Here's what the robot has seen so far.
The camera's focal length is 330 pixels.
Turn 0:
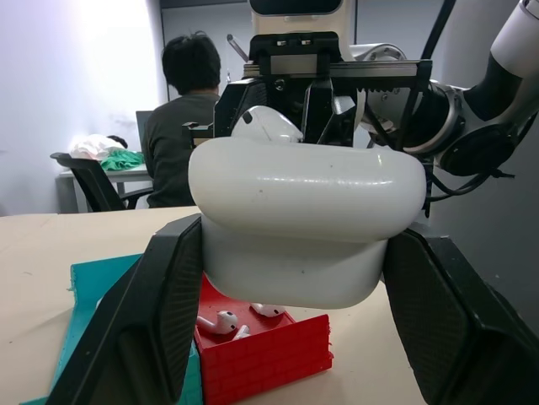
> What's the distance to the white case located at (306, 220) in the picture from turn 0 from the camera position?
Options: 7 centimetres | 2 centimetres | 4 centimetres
7 centimetres
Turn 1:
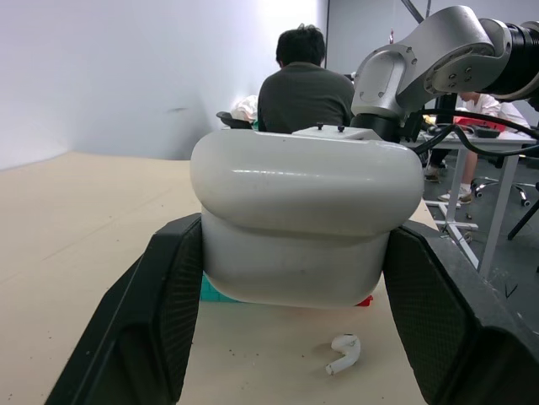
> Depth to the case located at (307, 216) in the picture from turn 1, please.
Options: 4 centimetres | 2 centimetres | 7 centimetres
7 centimetres
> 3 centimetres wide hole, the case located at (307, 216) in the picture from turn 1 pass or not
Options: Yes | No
No
